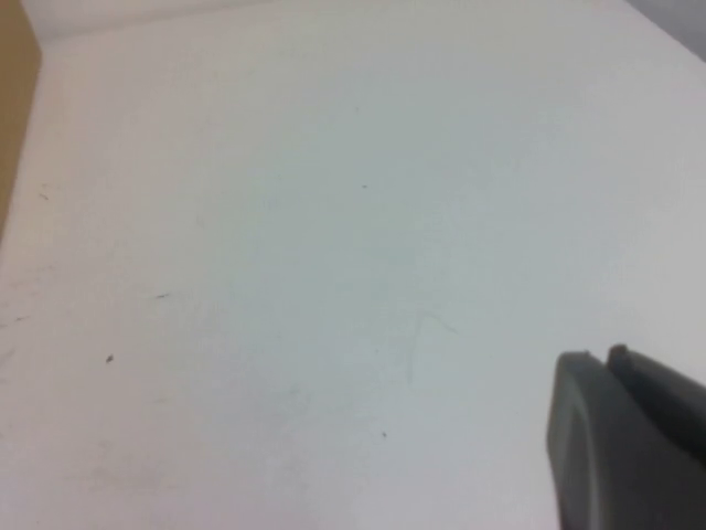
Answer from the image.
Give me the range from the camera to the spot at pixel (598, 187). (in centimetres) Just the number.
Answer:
40.3
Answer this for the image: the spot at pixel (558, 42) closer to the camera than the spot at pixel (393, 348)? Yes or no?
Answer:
no
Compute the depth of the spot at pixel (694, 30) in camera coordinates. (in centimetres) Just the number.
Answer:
54.9
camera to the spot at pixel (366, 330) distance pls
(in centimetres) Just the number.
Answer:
34.0
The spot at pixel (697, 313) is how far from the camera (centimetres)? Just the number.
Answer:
31.9
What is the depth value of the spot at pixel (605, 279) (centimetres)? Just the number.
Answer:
34.4
